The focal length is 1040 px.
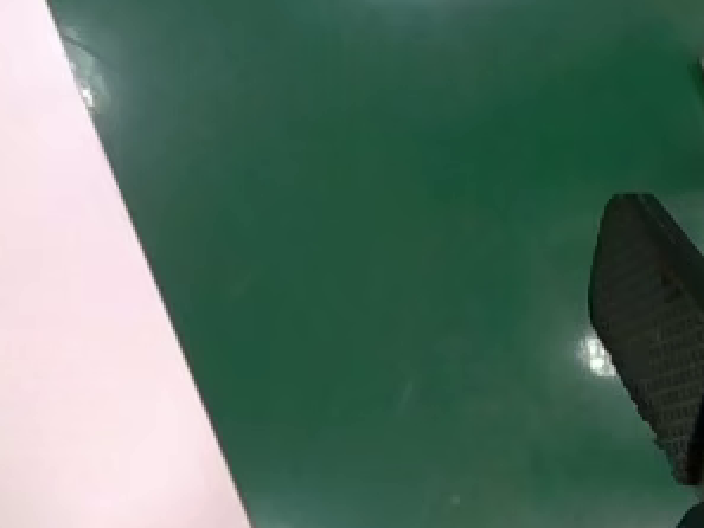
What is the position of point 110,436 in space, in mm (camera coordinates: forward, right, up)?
(298, -70, -50)

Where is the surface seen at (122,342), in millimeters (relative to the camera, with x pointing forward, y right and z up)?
(304, -68, -23)

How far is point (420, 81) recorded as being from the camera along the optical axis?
551mm

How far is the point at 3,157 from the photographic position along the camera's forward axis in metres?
0.288

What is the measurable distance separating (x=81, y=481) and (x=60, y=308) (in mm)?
49

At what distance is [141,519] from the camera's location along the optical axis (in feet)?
0.987

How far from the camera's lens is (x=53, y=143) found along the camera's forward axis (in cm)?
29.8

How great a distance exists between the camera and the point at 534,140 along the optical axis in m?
0.596

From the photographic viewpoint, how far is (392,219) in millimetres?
528

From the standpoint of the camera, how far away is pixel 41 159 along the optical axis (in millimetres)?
295

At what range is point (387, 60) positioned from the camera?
0.538 meters

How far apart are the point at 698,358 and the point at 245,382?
355 millimetres

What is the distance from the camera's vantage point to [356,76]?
0.525 meters

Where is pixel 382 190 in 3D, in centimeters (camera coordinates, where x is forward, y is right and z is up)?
(52.7, 1.4, 3.8)
